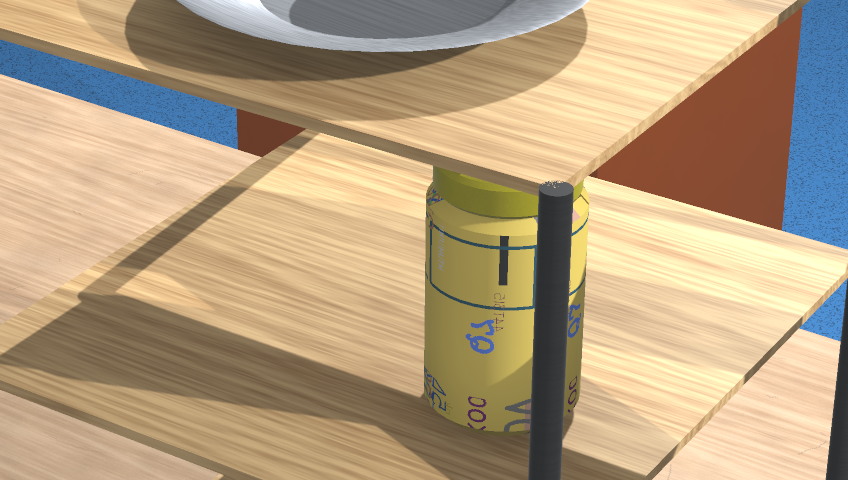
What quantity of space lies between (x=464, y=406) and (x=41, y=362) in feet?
0.628

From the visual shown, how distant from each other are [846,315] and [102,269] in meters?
0.353

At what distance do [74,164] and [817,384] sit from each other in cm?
52.8

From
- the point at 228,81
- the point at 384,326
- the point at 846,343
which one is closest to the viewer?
the point at 228,81

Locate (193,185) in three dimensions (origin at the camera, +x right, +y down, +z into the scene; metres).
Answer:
(-0.151, -0.036, 1.552)

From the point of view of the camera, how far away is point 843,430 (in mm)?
1161

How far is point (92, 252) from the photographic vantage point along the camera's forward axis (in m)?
1.472

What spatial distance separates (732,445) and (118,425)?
1.391 feet

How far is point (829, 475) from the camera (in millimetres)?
1177

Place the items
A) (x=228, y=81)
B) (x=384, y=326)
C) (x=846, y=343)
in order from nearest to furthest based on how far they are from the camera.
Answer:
(x=228, y=81) → (x=384, y=326) → (x=846, y=343)

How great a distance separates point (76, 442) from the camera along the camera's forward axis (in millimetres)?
1285

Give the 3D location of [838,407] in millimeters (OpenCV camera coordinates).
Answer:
(202, 82, 1157)

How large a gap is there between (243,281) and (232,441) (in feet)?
0.437

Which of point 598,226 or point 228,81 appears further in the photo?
point 598,226

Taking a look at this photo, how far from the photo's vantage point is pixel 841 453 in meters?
1.168

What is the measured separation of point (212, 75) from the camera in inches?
35.04

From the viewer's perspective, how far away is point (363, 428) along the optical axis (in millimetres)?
985

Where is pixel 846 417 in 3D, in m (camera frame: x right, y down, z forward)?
(0.206, 0.087, 1.158)

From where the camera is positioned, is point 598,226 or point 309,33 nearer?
point 309,33

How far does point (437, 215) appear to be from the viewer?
943 millimetres

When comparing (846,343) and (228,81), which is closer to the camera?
(228,81)

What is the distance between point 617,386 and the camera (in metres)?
1.015

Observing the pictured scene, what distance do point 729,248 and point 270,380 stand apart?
0.243m
